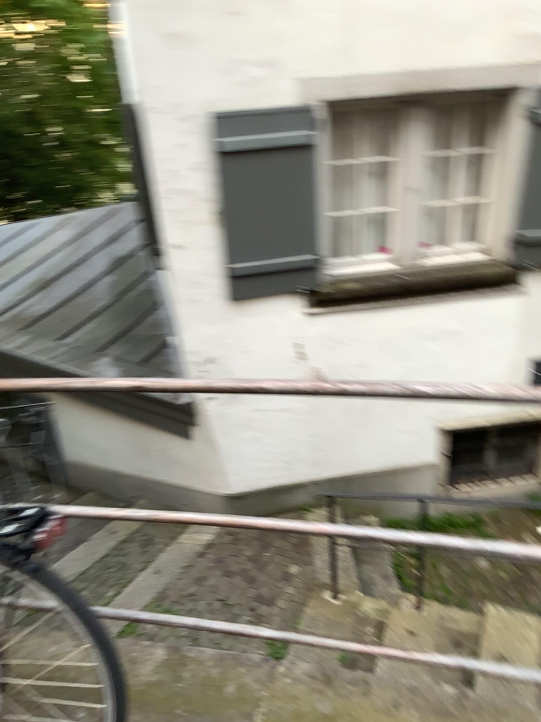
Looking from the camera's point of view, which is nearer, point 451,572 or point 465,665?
point 465,665

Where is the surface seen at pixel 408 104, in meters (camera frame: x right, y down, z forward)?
(0.92, -1.71, 4.01)

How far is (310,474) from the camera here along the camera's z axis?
4934 mm

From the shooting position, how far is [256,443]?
4.67 meters

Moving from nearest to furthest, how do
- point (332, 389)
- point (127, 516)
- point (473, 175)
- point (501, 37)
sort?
point (332, 389) < point (127, 516) < point (501, 37) < point (473, 175)

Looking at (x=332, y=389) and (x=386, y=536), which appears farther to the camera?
(x=386, y=536)

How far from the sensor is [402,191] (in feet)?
13.8

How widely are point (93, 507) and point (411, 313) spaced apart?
11.1 feet

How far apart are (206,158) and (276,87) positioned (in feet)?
1.98

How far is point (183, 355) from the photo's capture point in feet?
14.3

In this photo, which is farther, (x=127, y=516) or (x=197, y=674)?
(x=197, y=674)

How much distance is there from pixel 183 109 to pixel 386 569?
11.4 ft

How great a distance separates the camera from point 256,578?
4.38m

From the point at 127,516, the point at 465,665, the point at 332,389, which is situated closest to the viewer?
the point at 332,389

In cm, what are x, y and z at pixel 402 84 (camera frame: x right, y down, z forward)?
(81, -169, 369)

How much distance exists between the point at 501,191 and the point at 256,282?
1.84 metres

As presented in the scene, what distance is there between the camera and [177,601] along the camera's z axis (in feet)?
13.5

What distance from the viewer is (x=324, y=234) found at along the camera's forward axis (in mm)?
4289

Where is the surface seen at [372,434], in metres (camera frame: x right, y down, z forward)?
(0.81, 0.61, 4.80)

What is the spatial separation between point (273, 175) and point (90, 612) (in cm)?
307

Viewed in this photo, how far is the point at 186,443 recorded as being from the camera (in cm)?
484

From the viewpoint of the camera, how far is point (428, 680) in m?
1.58

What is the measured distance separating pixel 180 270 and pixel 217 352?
643 mm
